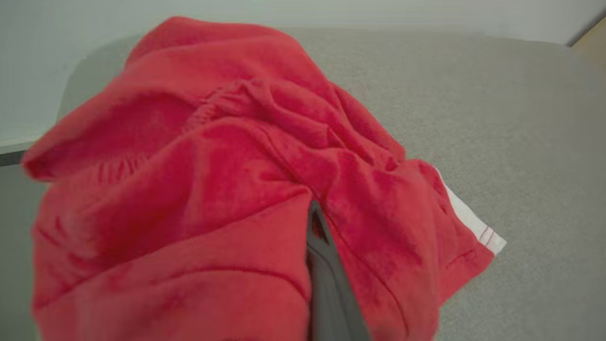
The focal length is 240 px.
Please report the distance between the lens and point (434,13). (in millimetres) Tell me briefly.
Maybe 505 millimeters.
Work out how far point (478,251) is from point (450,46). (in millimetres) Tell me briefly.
Best guess: 294 millimeters.
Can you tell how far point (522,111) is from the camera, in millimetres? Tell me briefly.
It's roughly 272 millimeters from the lens.
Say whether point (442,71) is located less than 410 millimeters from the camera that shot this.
yep
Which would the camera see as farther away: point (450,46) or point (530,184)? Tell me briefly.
Point (450,46) sits farther back.
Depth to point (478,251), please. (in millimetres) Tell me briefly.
159 millimeters, roughly.
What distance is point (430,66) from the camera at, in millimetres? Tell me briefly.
It's about 287 millimeters away.
